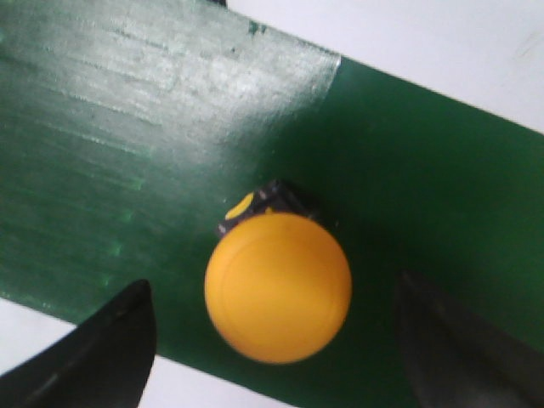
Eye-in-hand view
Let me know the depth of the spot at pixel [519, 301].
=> 18.3 cm
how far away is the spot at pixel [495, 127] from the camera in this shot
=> 17.3 cm
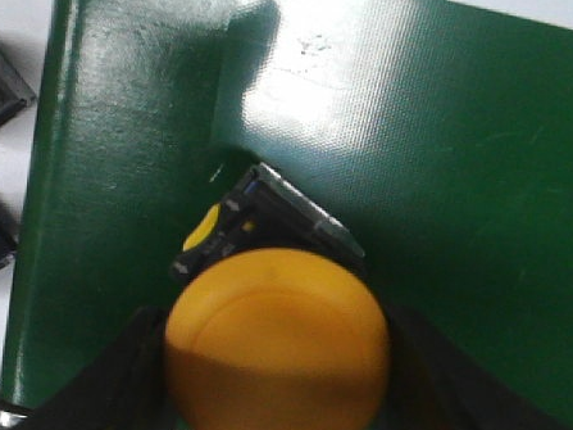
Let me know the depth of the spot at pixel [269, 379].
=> 10.1 cm
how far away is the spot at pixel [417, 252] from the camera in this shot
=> 20.0 cm
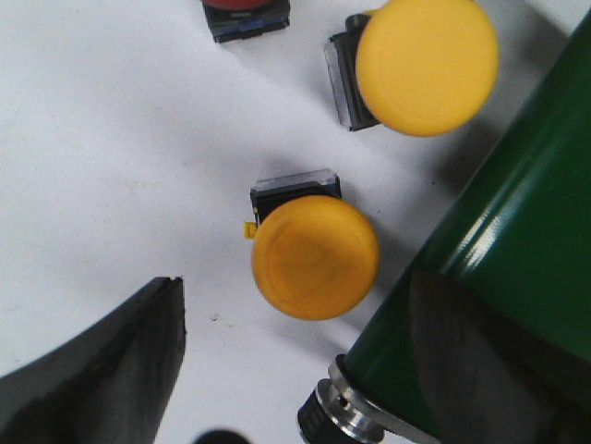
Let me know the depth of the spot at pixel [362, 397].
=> 14.5 cm
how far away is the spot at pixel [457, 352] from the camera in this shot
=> 9.3 cm
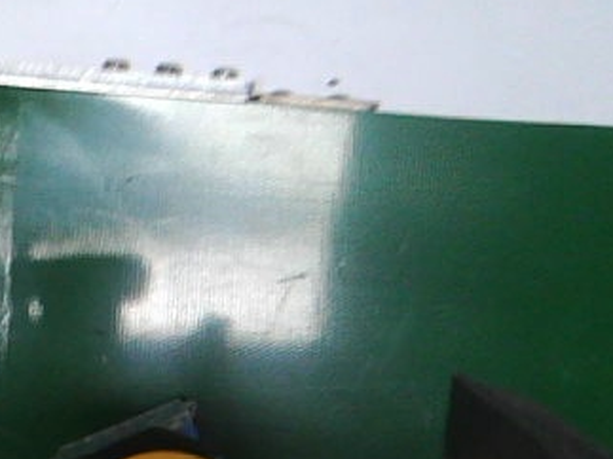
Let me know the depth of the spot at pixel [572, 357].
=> 25.2 cm
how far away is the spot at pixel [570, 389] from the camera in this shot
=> 25.2 cm
